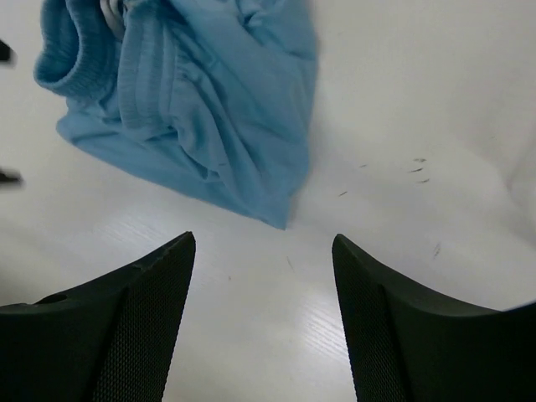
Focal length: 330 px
In the photo, the cloth at [196, 105] is found to the left of the gripper.
The along-axis distance from the fingertips to the cloth at [196, 105] works out to 16.5 cm.
